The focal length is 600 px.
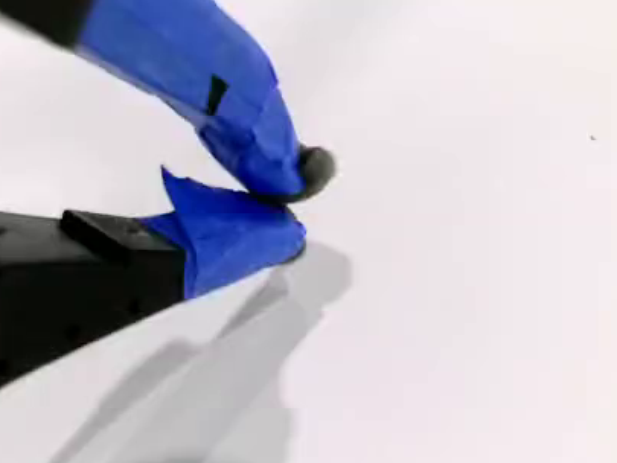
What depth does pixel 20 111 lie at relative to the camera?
0.22 meters

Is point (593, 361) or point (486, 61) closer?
point (593, 361)

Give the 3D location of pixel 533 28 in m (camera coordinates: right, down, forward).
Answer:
(0.064, -0.057, 0.171)

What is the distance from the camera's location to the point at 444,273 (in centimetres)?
14.1

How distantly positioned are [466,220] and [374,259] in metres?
0.03

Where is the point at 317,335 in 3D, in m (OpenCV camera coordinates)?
(0.002, 0.025, 0.142)

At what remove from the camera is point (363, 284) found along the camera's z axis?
0.14 m

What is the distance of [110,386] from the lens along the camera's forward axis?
0.15m

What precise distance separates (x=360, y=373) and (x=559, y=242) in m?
0.05

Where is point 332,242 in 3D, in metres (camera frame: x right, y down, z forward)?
(0.006, 0.003, 0.154)

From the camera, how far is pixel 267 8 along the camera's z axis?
21.3 cm

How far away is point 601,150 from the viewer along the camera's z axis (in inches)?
5.71

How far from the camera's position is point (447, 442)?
120 millimetres

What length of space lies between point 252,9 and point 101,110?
6.3 centimetres

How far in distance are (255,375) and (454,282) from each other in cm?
5.2

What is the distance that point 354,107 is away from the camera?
6.89 inches

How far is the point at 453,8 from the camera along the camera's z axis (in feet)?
0.60

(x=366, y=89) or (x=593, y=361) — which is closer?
(x=593, y=361)

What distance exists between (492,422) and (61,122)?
0.558ft

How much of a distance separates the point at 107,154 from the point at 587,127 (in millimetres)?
142
